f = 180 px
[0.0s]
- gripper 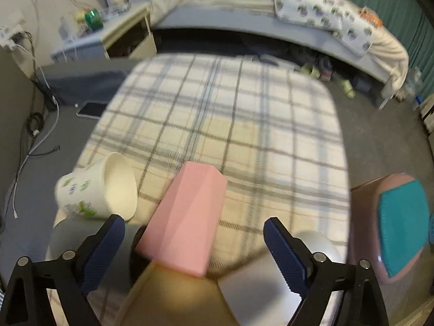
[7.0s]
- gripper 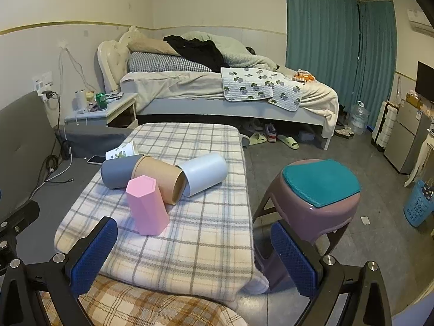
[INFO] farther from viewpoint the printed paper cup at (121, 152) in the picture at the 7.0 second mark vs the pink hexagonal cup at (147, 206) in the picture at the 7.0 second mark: The printed paper cup
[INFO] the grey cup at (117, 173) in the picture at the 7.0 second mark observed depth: 37.5 centimetres
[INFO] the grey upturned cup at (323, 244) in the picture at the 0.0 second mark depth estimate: 11.4 centimetres
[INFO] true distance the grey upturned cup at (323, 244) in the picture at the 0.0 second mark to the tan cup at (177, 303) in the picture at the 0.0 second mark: 12.1 centimetres
